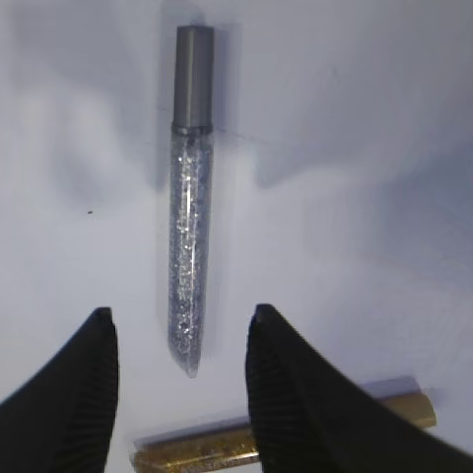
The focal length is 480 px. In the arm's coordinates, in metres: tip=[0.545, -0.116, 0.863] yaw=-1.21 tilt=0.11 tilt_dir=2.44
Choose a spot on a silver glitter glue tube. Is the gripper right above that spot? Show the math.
Silver glitter glue tube: at (188, 228)
Spot straight below the gripper: (191, 218)
Gap right in the picture ≈ -0.001 m
Gap up in the picture ≈ -0.004 m
Picture right, in the arm's axes = (cos(yaw), sin(yaw)) = (cos(-1.21), sin(-1.21)) = (0.353, -0.936)
Picture up, in the arm's axes = (-sin(yaw), cos(yaw)) = (0.936, 0.353)
Move = gap right · picture right + gap up · picture up = -0.001 · (0.353, -0.936) + (-0.004) · (0.936, 0.353) = (-0.004, 0.000) m
Target = tip + move = (0.545, -0.116) + (-0.004, 0.000) = (0.541, -0.116) m
Length of the move = √((-0.004)² + 0.000²) = 0.004 m
Lined up (within 0.02 m)? 0.004 < 0.02, so yes
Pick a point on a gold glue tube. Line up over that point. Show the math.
Gold glue tube: at (220, 449)
Spot straight below the gripper: (191, 218)
Gap right in the picture ≈ 0.015 m
Gap up in the picture ≈ -0.108 m
Picture right, in the arm's axes = (cos(yaw), sin(yaw)) = (cos(-1.21), sin(-1.21)) = (0.353, -0.936)
Picture up, in the arm's axes = (-sin(yaw), cos(yaw)) = (0.936, 0.353)
Move = gap right · picture right + gap up · picture up = 0.015 · (0.353, -0.936) + (-0.108) · (0.936, 0.353) = (-0.096, -0.052) m
Target = tip + move = (0.545, -0.116) + (-0.096, -0.052) = (0.449, -0.168) m
Length of the move = √((-0.096)² + (-0.052)²) = 0.109 m
Lined up before moving (within 0.02 m)? 0.109 ≥ 0.02, so no
